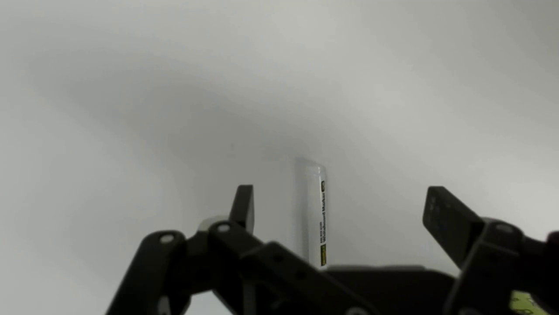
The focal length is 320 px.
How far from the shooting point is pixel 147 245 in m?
0.105

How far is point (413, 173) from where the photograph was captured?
27.4 cm

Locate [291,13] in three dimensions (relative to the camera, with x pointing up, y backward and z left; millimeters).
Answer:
(109, -239, -7)

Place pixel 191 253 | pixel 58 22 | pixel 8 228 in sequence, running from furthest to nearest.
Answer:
pixel 8 228 > pixel 58 22 > pixel 191 253

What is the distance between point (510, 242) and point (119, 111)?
256mm

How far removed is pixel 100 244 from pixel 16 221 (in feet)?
0.226

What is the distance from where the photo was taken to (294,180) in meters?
0.270

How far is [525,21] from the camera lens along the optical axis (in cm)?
24.9

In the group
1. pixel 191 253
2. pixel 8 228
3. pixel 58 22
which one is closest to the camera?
pixel 191 253

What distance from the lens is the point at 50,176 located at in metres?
0.259

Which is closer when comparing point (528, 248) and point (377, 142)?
point (528, 248)

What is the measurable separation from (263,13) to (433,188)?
171 millimetres

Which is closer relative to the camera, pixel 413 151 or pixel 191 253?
pixel 191 253

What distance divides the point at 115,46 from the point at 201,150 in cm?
9.9

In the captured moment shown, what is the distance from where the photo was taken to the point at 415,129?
26.5 centimetres

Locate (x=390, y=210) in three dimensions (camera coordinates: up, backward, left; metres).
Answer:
(-0.045, -0.281, -0.095)

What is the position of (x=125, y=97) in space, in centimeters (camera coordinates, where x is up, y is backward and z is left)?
(4.8, -24.8, 12.1)

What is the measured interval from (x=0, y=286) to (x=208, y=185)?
0.669 ft

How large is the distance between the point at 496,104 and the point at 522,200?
0.303 feet

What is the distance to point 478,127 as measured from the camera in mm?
267

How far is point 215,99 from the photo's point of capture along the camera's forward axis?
25.1cm

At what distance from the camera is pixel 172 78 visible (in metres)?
0.246

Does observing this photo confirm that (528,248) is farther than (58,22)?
No
